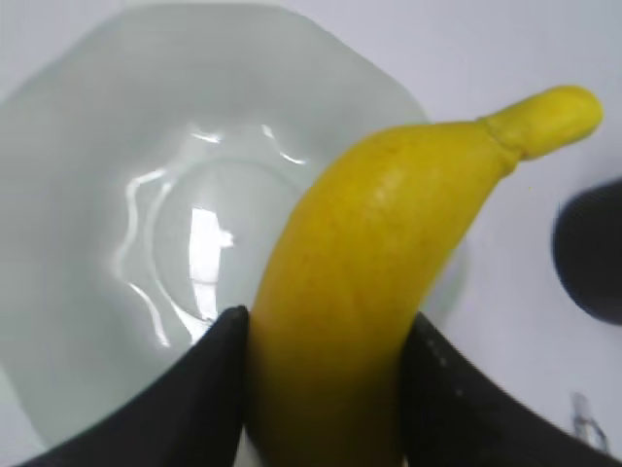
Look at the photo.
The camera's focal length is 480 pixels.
Estimate the distance from the camera to the spot at pixel [388, 175]. Measure in m. A rough figure will do. Reply in plain English. The depth is 0.09 meters.
Estimate the distance from the camera to the spot at pixel [338, 48]. Measure in m. A rough figure will do. Reply in plain English. The depth is 0.23 meters.
Estimate the distance from the camera to the spot at pixel [65, 67]. Measure in m. A rough figure will do. Reply in plain English. The depth is 0.27 meters.
Estimate the distance from the camera to the spot at pixel [268, 53]. Measure in m. A rough figure will do. Reply in plain English. The depth is 0.23 meters.
Estimate the distance from the camera to the spot at pixel [599, 307]. Measure in m. A rough figure will do. Reply in plain English. The depth is 0.26 meters.
Estimate the distance from the camera to the spot at pixel [32, 334]. Measure in m. A rough figure will do. Reply in plain English. The depth is 0.21 meters.
